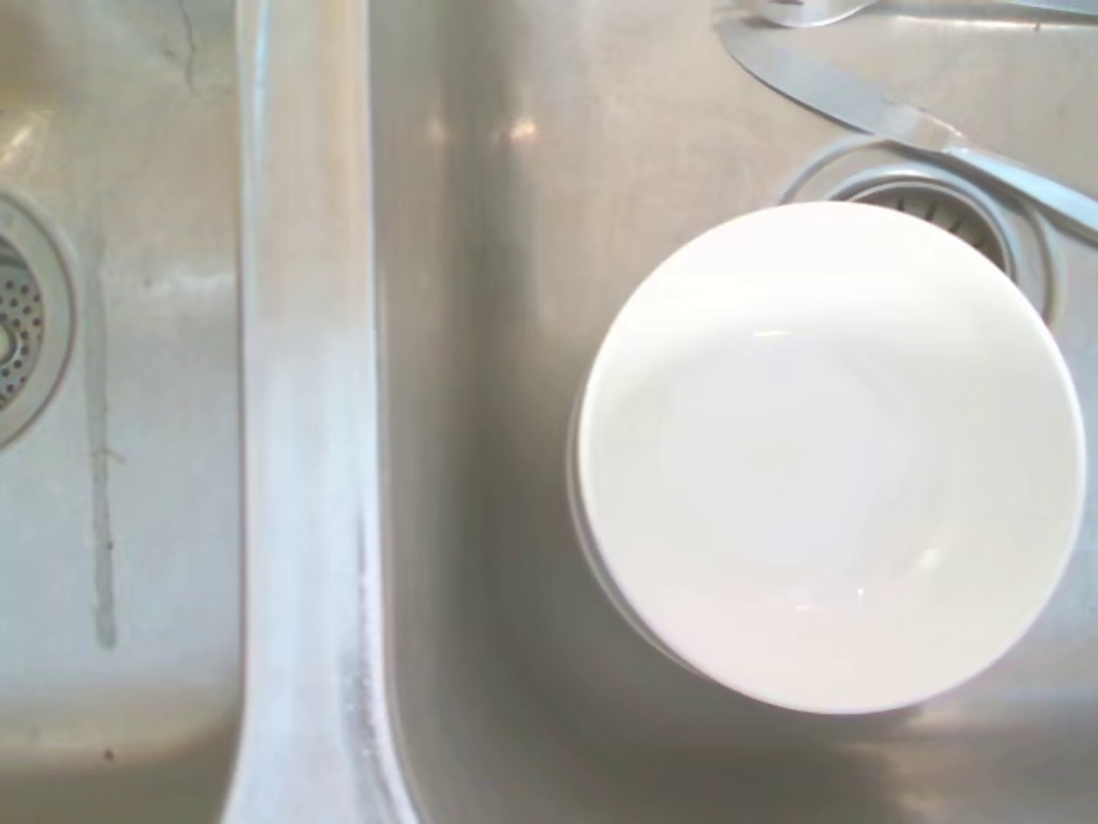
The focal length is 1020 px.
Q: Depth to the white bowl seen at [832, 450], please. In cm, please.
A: 32.6 cm
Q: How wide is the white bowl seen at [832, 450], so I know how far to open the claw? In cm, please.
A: 15.2 cm
